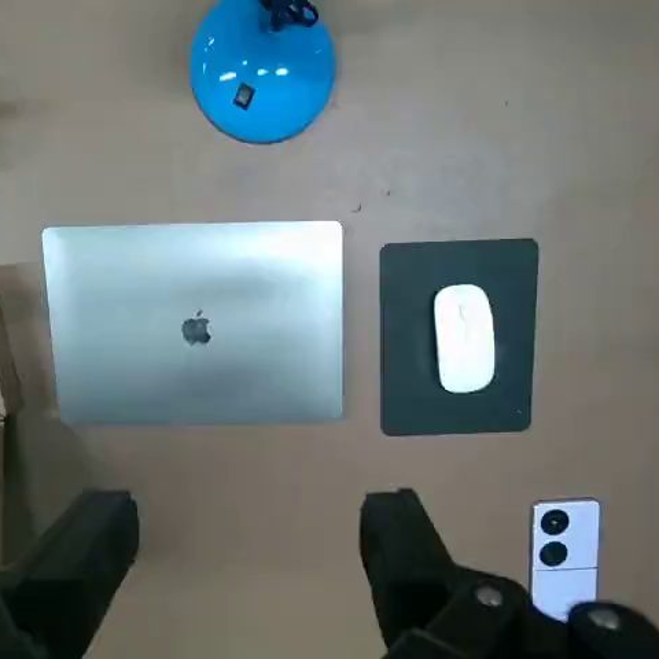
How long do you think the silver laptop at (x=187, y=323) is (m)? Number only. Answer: 0.305
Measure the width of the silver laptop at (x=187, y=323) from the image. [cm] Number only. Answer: 20.9
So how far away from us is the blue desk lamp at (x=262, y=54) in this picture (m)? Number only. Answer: 0.503
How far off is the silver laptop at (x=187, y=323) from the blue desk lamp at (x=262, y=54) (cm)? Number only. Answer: 27.3
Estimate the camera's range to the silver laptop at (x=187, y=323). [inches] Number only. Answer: 21.8
